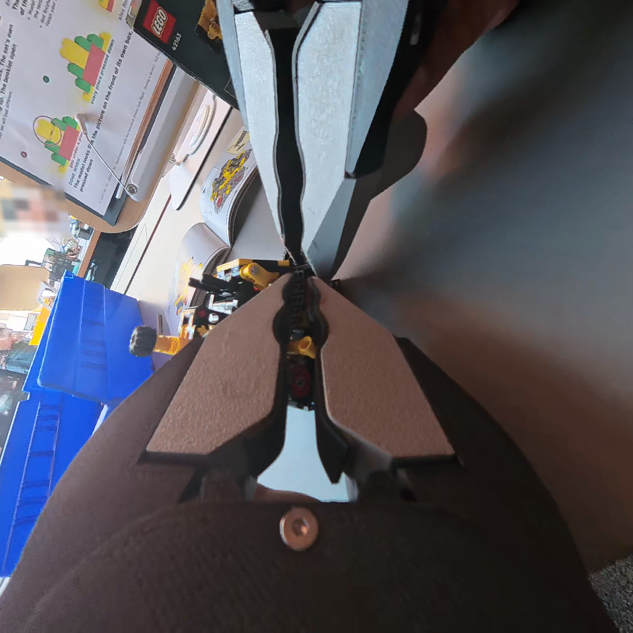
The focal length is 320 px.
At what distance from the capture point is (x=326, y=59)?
87 millimetres

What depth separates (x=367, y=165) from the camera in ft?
0.326

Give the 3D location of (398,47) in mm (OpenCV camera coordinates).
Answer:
(19, -62, 72)

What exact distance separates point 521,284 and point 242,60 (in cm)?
13.0

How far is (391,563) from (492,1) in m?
0.143

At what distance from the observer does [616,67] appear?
103mm

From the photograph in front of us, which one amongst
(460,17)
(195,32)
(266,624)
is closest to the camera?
(266,624)

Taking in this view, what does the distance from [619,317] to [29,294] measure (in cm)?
247.6

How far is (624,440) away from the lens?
0.274ft

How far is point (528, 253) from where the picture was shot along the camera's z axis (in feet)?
0.358

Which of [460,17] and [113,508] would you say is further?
[460,17]

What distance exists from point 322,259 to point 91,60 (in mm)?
388

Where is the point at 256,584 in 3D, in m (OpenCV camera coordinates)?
(-0.009, 0.037, 0.045)

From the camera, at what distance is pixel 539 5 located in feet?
0.414

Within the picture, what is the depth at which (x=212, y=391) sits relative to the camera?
0.077 m

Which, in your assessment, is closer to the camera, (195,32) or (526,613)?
(526,613)

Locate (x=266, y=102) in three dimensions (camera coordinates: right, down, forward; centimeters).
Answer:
(-1.9, -8.1, 11.6)

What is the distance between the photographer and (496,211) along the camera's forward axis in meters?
0.120

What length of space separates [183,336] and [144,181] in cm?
30.6

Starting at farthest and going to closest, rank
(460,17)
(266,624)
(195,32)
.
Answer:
1. (195,32)
2. (460,17)
3. (266,624)

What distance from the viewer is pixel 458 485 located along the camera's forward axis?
6.2 centimetres

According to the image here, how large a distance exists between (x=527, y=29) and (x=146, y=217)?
0.682 meters

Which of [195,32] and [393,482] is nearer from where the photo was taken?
[393,482]
